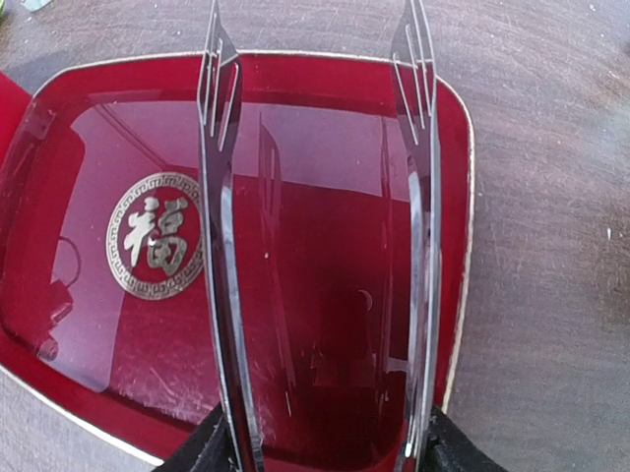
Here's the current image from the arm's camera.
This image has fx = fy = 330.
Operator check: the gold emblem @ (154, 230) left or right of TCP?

left

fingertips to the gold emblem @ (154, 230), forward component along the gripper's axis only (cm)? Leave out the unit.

5.7

